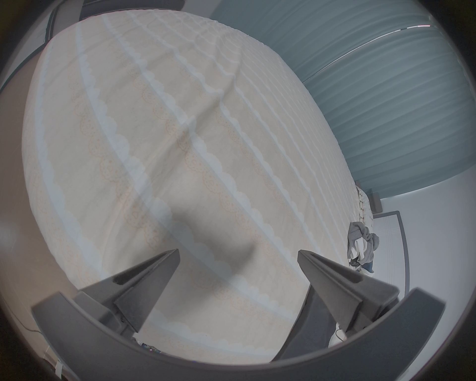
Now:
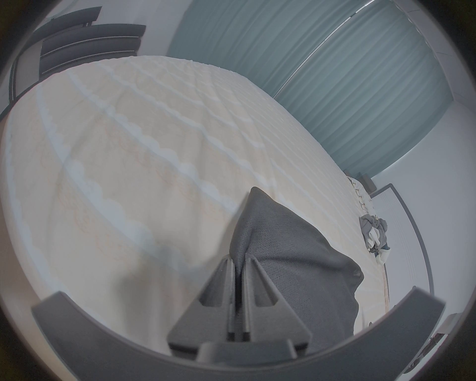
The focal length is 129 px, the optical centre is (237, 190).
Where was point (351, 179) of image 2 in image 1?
[359, 190]
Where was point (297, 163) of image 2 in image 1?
[280, 114]
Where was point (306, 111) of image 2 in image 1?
[334, 106]
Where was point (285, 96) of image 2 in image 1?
[317, 84]
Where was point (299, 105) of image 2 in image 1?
[328, 97]
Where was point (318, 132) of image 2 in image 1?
[341, 131]
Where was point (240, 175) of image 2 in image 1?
[186, 79]
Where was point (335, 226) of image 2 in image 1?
[305, 194]
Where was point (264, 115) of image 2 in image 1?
[267, 73]
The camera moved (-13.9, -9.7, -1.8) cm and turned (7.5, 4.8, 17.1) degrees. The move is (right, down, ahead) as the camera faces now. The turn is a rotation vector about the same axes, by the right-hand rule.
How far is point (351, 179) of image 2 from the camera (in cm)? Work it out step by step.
Match in image 1: (359, 190)
Lens distortion: too large to triangulate
Depth ≈ 117.0 cm
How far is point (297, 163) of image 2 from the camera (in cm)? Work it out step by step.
Match in image 1: (280, 114)
Lens distortion: too large to triangulate
Depth ≈ 33.7 cm
